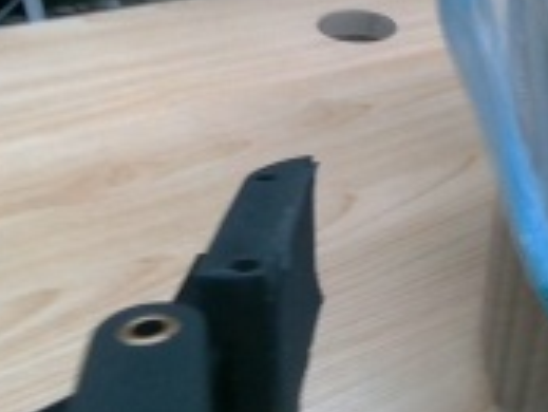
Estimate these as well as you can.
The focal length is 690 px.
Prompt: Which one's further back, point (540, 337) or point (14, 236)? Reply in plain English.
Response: As for point (540, 337) and point (14, 236), the farther away is point (14, 236).

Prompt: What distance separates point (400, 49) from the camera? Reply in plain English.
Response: Point (400, 49) has a depth from the camera of 0.394 metres.

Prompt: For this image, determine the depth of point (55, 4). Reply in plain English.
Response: The distance from the camera to point (55, 4) is 1.938 metres.

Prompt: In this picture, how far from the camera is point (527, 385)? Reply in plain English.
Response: The depth of point (527, 385) is 0.180 metres.

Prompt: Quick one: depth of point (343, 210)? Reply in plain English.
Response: The range from the camera to point (343, 210) is 0.279 metres.

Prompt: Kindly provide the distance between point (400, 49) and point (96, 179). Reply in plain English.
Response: Point (400, 49) and point (96, 179) sit about 0.192 metres from each other.

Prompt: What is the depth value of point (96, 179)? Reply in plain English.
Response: In this image, the depth of point (96, 179) is roughly 0.302 metres.

